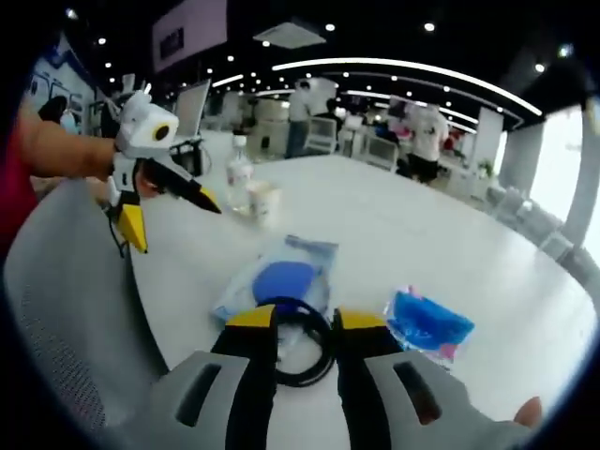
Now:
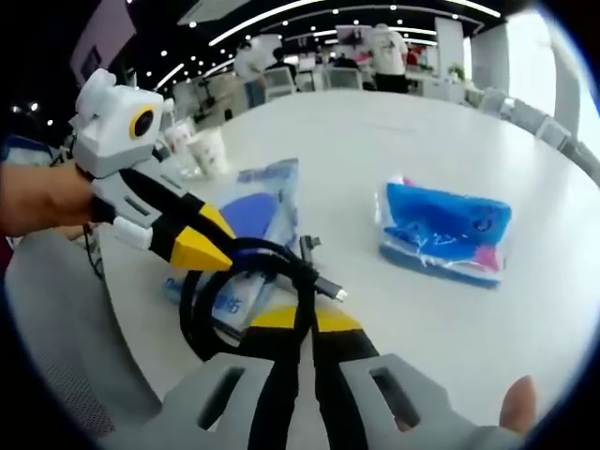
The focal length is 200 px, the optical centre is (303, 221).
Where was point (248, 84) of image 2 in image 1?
[294, 123]
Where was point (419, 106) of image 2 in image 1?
[443, 207]
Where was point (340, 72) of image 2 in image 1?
[381, 143]
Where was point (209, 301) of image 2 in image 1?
hidden
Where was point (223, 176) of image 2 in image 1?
[272, 231]
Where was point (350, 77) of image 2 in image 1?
[388, 150]
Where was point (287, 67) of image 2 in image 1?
[335, 120]
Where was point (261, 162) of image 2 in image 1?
[305, 231]
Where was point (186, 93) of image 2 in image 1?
[234, 104]
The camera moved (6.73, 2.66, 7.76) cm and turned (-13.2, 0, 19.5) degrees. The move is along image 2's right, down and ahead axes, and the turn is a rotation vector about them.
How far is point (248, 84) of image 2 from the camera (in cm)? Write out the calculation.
Same point in image 1: (294, 123)
Lens distortion: too large to triangulate
Depth ≈ 284.4 cm
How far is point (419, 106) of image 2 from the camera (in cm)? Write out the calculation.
Same point in image 1: (443, 207)
Lens distortion: too large to triangulate
Depth ≈ 55.3 cm
